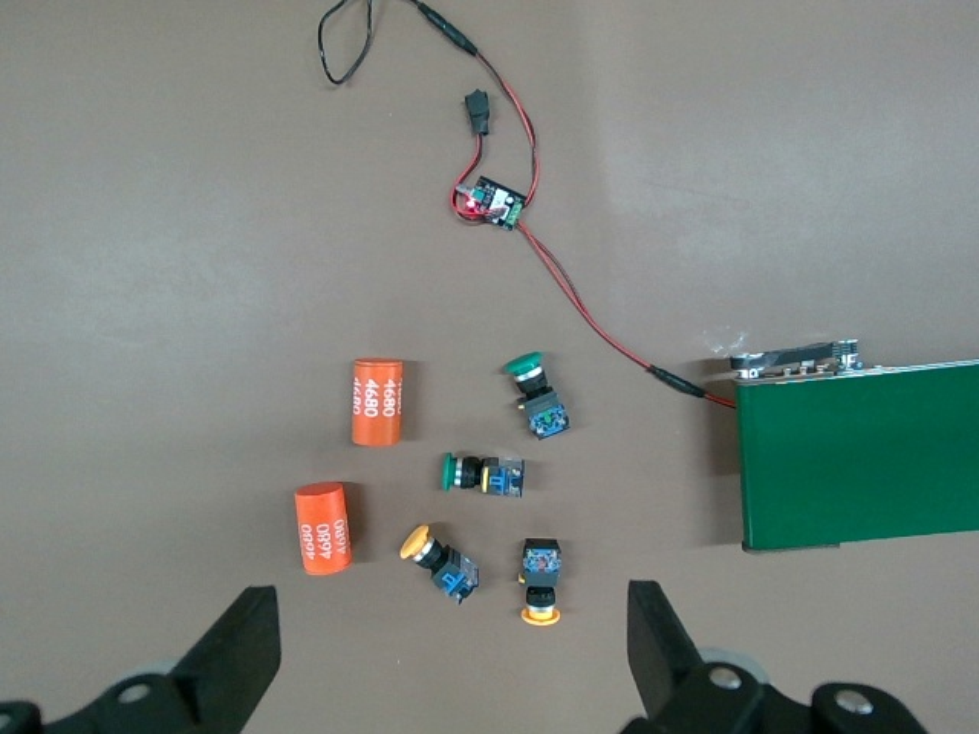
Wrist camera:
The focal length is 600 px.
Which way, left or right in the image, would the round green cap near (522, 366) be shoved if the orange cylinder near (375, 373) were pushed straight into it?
right
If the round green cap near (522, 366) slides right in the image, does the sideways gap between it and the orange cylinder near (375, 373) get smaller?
no
